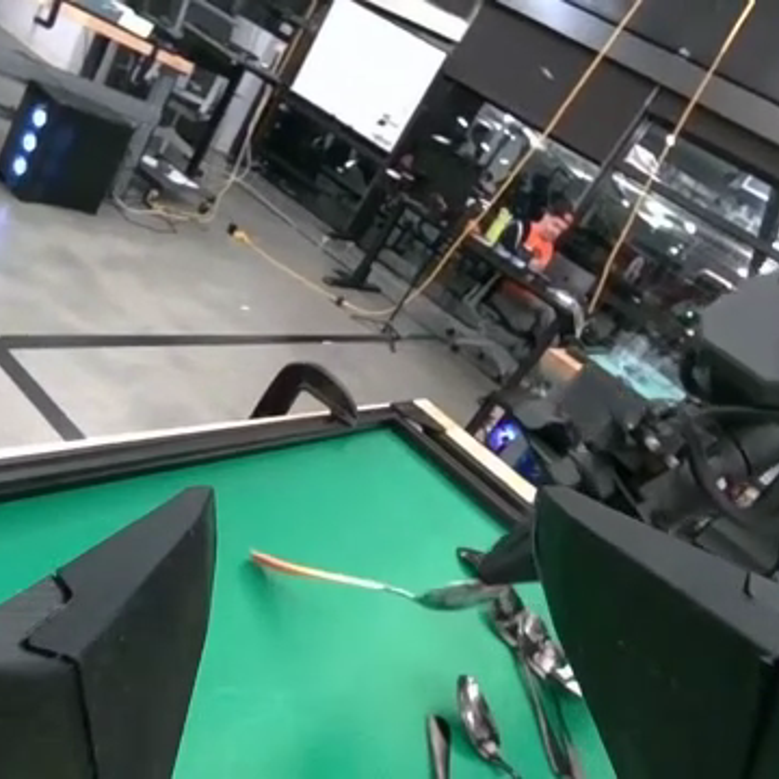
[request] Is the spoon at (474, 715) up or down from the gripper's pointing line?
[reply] Down
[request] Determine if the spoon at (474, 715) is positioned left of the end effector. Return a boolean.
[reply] False
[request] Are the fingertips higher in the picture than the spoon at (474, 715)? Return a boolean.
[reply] True
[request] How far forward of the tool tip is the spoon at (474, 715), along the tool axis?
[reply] Roughly 25.9 cm
